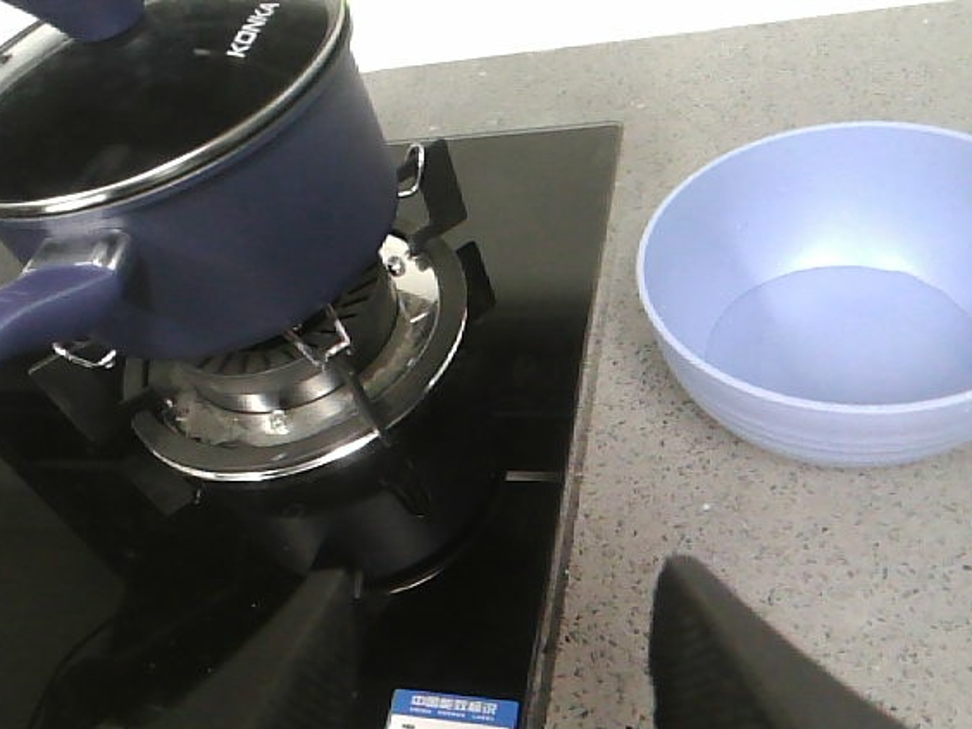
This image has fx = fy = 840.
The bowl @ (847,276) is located 305 mm from the end effector's fingertips.
